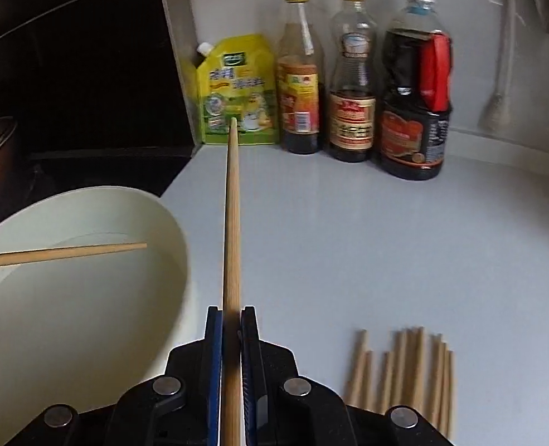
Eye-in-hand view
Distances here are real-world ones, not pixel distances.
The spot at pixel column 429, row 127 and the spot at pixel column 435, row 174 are 8 centimeters apart.
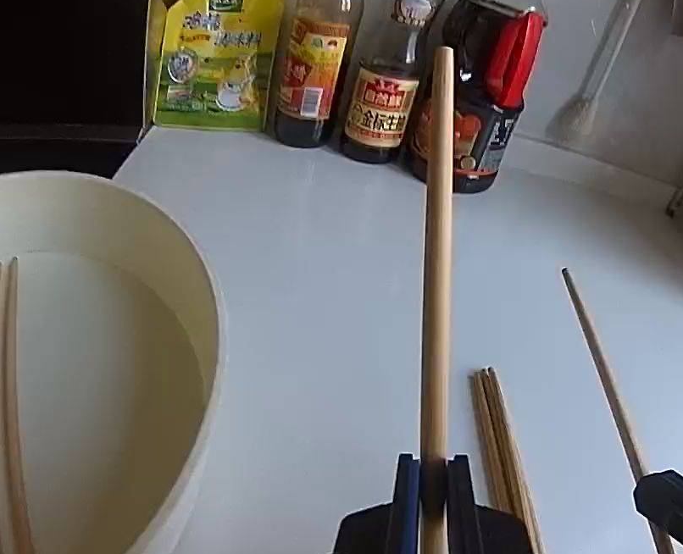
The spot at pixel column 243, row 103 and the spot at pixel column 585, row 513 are 49 centimeters apart.
